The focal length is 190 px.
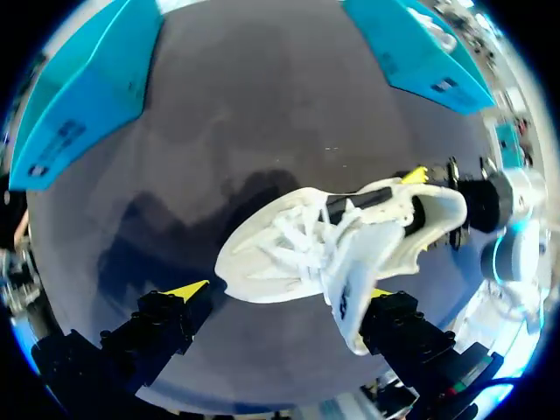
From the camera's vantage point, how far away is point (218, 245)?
0.213 meters

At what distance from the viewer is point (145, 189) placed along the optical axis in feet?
0.640

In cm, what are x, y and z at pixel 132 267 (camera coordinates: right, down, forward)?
(-21.1, 7.6, 19.8)

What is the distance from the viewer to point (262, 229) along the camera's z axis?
172 millimetres

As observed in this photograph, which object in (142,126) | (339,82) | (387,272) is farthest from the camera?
(339,82)

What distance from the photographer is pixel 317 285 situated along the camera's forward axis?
156 millimetres

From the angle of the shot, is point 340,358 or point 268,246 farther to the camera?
point 340,358

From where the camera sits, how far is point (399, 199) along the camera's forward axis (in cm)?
14.0

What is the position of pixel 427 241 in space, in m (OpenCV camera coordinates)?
(0.171, 0.031, 0.160)

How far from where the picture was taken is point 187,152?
0.655 ft

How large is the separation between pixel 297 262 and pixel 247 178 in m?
0.114

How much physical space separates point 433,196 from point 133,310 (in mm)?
463

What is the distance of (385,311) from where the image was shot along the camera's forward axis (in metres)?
0.060

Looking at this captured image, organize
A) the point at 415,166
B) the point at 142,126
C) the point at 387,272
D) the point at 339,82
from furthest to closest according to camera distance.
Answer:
the point at 415,166, the point at 339,82, the point at 142,126, the point at 387,272

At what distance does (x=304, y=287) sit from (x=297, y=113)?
0.205 metres

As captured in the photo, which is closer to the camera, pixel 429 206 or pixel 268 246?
pixel 268 246

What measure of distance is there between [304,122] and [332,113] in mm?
45

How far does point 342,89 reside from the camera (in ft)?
0.718

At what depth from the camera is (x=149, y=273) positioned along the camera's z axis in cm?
20.2

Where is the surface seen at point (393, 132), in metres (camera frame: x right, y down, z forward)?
(0.184, -0.131, 0.234)

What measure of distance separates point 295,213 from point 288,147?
93 millimetres

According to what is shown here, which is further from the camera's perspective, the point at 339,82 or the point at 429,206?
the point at 339,82

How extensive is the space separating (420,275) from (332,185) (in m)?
0.255
